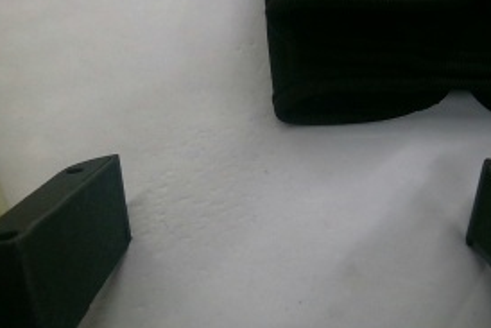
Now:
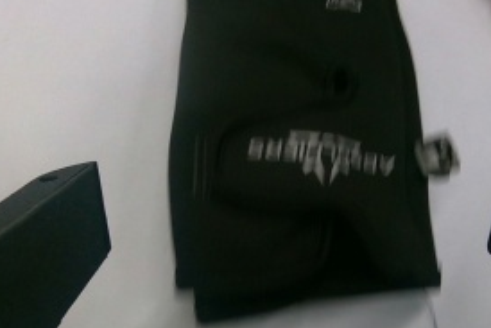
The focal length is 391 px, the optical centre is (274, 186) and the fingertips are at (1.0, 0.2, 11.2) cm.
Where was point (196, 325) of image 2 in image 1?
[278, 123]
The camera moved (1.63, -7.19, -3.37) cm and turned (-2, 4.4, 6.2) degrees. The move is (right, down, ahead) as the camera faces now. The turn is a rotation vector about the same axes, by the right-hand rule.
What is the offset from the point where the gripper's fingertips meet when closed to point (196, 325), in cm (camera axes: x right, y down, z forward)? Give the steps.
Match in image 1: (278, 123)
Lens distortion: small
Corrected for the turn = (278, 123) rotated by (2, -4.4, -6.2) degrees = (240, 110)
Parallax in y = 110 - 325 = -215 px
Pixels from centre = 110 - 186 = -76 px
Depth = (focal length × move down - pixels from centre × move ahead) / parallax = (391 × (-7.19) - (-76) × (-3.37)) / (-215) = (-2811.29 - 256.12) / (-215) = -3067.41 / (-215) = 14.3 cm
Right of the camera = (x - centre x) × depth / focal length = (196 - 274) × 14.3 / 391 = -2.9 cm
Down from the camera = (y - centre y) × depth / focal length = (325 - 186) × 14.3 / 391 = 5.1 cm
From the fingertips = (right, down, depth) - fingertips = (-2.9, 5.1, 14.3) - (1.0, 0.2, 11.2) = (-3.9, 4.9, 3.1) cm
Between the fingers? no
